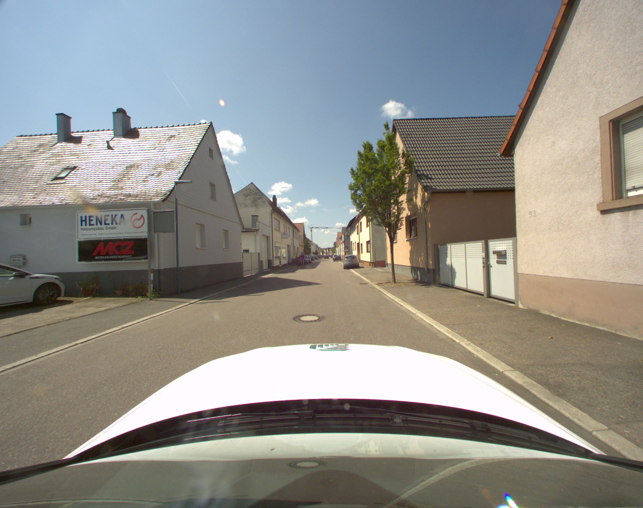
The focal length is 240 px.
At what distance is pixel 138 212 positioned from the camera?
32.0 ft

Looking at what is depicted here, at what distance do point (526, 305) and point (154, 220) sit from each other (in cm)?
1203

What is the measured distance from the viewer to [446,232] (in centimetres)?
1078

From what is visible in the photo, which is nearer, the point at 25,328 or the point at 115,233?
the point at 25,328

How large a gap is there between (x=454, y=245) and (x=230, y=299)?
8.79 meters

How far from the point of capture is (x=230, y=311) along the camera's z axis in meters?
6.78

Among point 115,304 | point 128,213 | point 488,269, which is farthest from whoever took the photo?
point 128,213

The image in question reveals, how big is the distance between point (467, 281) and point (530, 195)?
366cm

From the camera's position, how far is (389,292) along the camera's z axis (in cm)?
920

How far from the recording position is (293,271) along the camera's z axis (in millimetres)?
23170

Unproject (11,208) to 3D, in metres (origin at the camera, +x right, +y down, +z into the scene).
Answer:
(-13.28, -1.82, 10.17)

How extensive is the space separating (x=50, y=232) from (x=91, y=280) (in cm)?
281

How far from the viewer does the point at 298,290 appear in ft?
34.3

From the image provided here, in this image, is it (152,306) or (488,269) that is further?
(152,306)

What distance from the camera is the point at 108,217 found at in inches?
387

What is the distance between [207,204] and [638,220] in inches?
599

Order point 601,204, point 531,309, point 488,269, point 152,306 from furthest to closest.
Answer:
point 152,306 > point 488,269 > point 531,309 > point 601,204

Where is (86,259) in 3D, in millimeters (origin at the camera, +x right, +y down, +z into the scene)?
(-9923, 266, 9960)

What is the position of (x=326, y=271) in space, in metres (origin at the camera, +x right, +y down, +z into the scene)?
(0.04, 1.71, 21.47)

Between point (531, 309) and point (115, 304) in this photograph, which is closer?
point (531, 309)

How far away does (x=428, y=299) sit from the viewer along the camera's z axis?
749cm

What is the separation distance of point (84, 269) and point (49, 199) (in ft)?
12.2

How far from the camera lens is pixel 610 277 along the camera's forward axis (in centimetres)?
412
